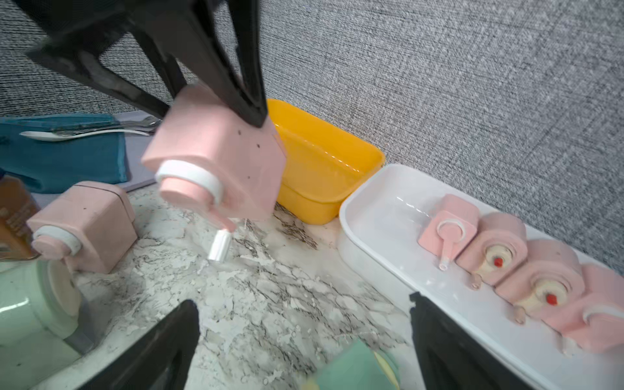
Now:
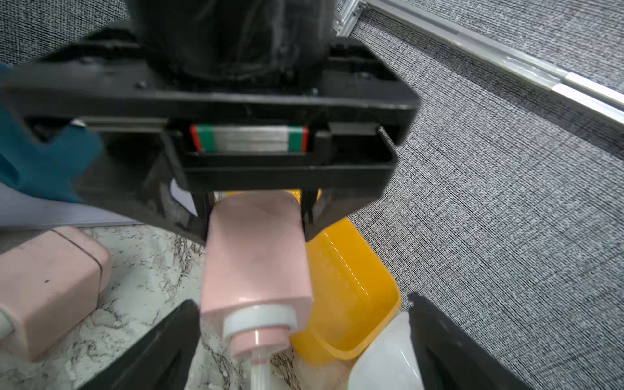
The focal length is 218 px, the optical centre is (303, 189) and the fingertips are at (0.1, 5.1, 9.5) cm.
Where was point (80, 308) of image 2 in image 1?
[123, 232]
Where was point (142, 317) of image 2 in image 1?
[174, 235]
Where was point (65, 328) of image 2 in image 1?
[121, 248]
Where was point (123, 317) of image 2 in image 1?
[160, 238]
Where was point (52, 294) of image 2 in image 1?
[93, 214]
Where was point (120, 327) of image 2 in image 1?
[161, 244]
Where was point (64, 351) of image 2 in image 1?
[128, 264]
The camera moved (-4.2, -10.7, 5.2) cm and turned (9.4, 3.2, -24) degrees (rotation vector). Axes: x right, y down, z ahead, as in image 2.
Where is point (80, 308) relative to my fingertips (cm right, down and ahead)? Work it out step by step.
In image 1: (123, 232)
Lens distortion: small
With the camera's turn undone = (123, 232) rotated by (-9.4, -3.2, 24) degrees = (89, 186)
Shift in y = 186 − 308 = -122 px
Pixels from centre = 186 − 189 = -3 px
Depth = (focal length × move down − pixels from centre × move ahead) ÷ shift = (218 × (-10.7) − (-3) × 5.2) ÷ (-122) = (-2332.6 − (-15.6)) ÷ (-122) = -2317 ÷ (-122) = 19.0 cm
Right of the camera ≈ -19.5 cm
Down from the camera ≈ 9.7 cm
Offset = (right, down, depth) − fingertips = (-19.5, 9.7, 19.0) − (0.1, 5.1, 9.5) = (-19.6, 4.6, 9.5) cm
Between the fingers? no
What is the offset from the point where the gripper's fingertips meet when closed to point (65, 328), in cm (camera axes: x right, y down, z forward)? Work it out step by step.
In image 1: (121, 248)
Lens distortion: small
With the camera's turn undone = (121, 248) rotated by (-9.4, -3.2, 24) degrees = (77, 201)
Shift in y = 201 − 328 = -127 px
Pixels from centre = 201 − 189 = 12 px
Depth = (focal length × move down − pixels from centre × move ahead) ÷ shift = (218 × (-10.7) − 12 × 5.2) ÷ (-127) = (-2332.6 − 62.4) ÷ (-127) = -2395 ÷ (-127) = 18.9 cm
Right of the camera ≈ -20.6 cm
Down from the camera ≈ 11.3 cm
Offset = (right, down, depth) − fingertips = (-20.6, 11.3, 18.9) − (0.1, 5.1, 9.5) = (-20.7, 6.2, 9.4) cm
Between the fingers? no
